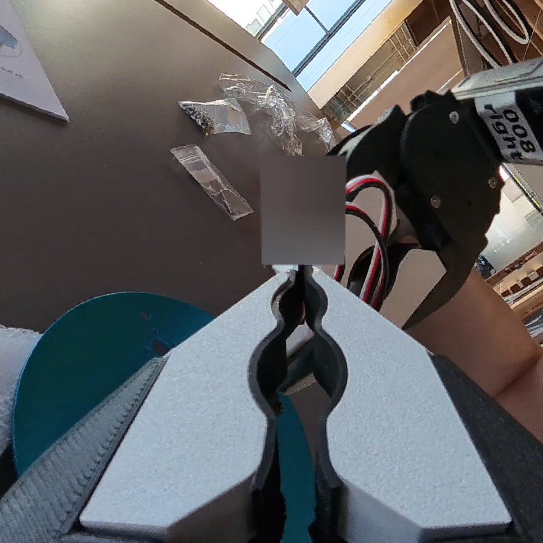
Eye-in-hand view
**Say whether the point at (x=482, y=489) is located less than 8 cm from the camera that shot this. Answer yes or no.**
yes

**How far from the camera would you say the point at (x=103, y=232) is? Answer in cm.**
22.0 cm

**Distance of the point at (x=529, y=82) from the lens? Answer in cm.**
18.3 cm

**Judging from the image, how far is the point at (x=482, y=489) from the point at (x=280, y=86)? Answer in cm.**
86.0 cm

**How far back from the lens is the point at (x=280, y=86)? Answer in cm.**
84.6 cm

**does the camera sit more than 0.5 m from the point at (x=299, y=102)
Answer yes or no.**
yes

